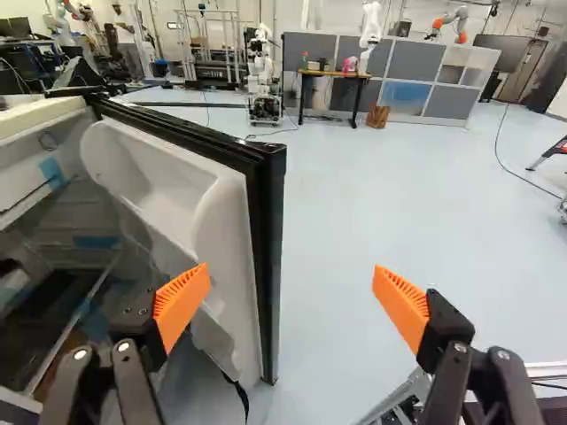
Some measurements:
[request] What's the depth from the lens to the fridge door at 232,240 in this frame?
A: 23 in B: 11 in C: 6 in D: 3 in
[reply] B
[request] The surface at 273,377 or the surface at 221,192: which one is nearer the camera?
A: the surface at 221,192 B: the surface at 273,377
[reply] A
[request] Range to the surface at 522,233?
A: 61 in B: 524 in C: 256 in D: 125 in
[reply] A
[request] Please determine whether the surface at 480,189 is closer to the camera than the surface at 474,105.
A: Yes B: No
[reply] A
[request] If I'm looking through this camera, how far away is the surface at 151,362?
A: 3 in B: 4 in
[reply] B
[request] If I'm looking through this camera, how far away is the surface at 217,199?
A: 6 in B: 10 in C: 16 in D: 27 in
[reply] B
